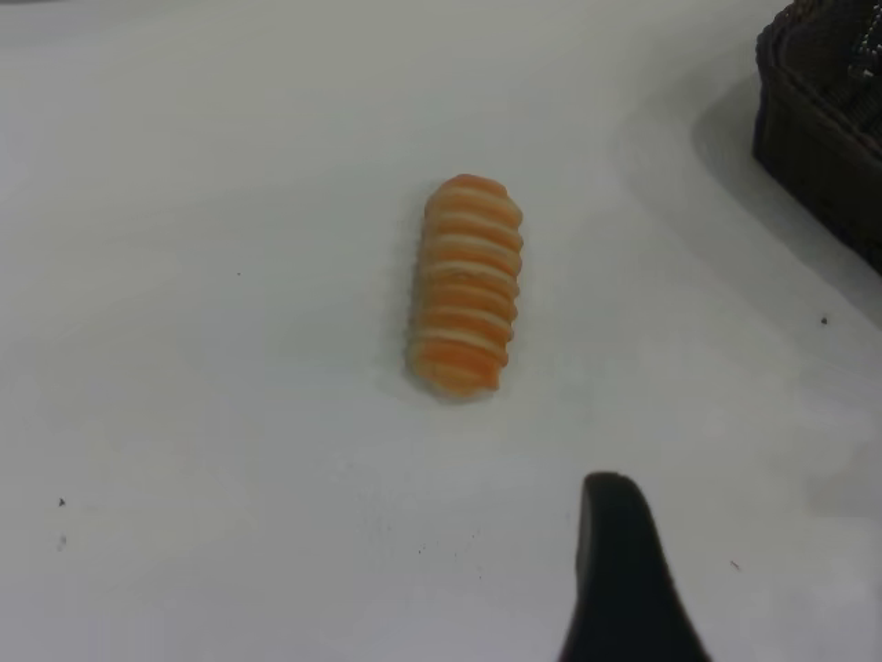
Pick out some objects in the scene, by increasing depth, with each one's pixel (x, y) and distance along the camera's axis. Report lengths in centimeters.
- orange striped bread roll: [469, 266]; 49.9 cm
- black mesh basket: [819, 123]; 51.4 cm

